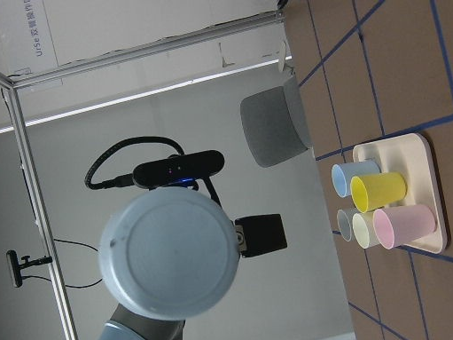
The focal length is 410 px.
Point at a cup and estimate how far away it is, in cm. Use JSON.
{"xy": [398, 225], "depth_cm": 74.0}
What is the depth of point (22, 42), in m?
2.399
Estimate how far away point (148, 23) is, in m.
2.336
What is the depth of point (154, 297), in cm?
25.9
